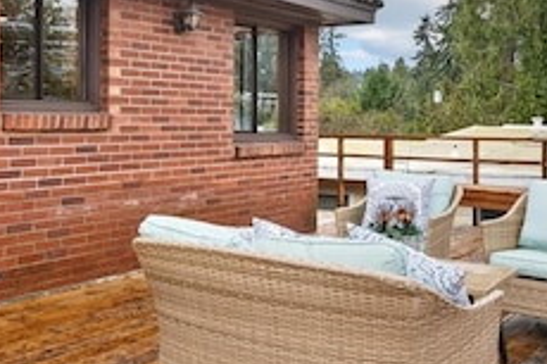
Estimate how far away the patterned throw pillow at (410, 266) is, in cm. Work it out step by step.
Edge pixels: (347, 232), (470, 297)
Actual size ≈ 43.6 cm
Apparent size = √((470 - 347)² + (297 - 232)²) = 139 px
Focal length ≈ 710 px
Depth = focal length · actual size / apparent size = 710 · 43.6 / 139 = 222.7 cm
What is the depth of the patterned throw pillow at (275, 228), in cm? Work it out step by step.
Edge pixels: (251, 225), (299, 235)
Actual size ≈ 17.6 cm
Apparent size = √((299 - 251)² + (235 - 225)²) = 49 px
Depth = focal length · actual size / apparent size = 710 · 17.6 / 49 = 255.0 cm
